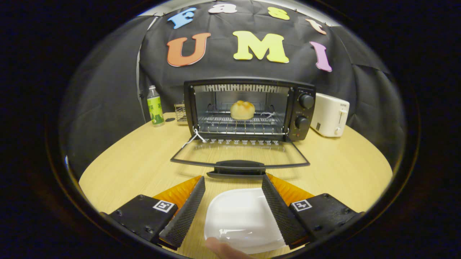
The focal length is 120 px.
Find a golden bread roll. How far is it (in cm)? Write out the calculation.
Pixel: (242, 109)
Edges: (229, 110), (254, 110)
Apparent size = 254 − 229 = 25 px
True size ≈ 6.2 cm
Depth = focal length × true size / apparent size = 120 × 6.2 / 25 = 29.8 cm
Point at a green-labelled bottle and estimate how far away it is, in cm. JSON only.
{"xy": [155, 106], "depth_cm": 40.4}
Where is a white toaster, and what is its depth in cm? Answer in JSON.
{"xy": [329, 115], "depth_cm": 29.7}
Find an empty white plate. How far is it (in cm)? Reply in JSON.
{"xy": [241, 216], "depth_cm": 12.6}
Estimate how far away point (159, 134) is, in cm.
38.8
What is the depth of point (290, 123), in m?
0.278
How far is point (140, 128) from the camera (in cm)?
45.2
